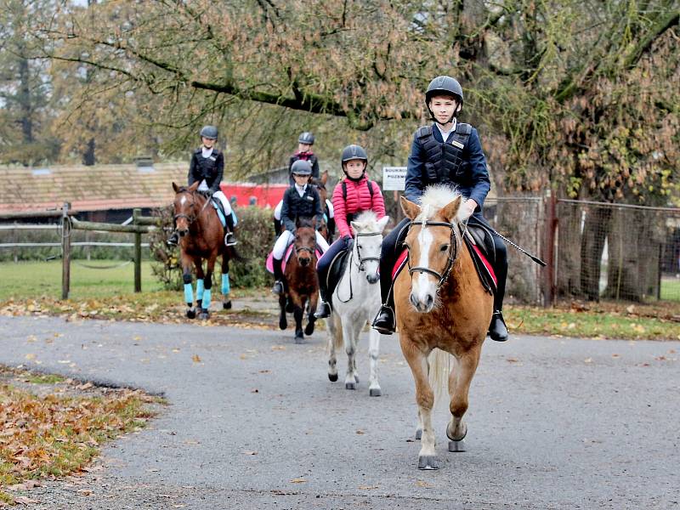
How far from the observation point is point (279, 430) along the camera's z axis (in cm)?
933

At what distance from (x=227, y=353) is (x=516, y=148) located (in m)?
9.07

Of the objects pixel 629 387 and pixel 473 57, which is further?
pixel 473 57

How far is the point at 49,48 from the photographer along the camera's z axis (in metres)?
22.3

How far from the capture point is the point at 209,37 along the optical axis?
20.3 m

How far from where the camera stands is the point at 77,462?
25.6ft

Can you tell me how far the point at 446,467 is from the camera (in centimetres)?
778

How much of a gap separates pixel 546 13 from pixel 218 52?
6201 millimetres

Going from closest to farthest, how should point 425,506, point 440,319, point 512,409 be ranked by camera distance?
point 425,506, point 440,319, point 512,409

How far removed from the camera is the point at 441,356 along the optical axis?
8586 mm

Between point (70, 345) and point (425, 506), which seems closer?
point (425, 506)

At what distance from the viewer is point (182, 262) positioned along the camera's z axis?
19.3 meters

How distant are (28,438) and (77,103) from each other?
15.7m

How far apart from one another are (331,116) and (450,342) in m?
15.6

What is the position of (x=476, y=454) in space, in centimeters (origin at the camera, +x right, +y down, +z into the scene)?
(103, 150, 828)

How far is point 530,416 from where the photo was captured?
10.0 metres

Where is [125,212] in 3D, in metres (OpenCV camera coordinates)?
(-11.46, -2.29, 58.59)

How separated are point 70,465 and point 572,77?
16011mm

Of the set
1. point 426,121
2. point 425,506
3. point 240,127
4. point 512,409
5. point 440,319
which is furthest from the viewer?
point 240,127

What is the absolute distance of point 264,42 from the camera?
64.5ft

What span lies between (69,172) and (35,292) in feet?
112

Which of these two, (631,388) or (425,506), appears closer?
(425,506)

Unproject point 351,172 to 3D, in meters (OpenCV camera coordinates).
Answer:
(0.13, -0.90, 12.04)
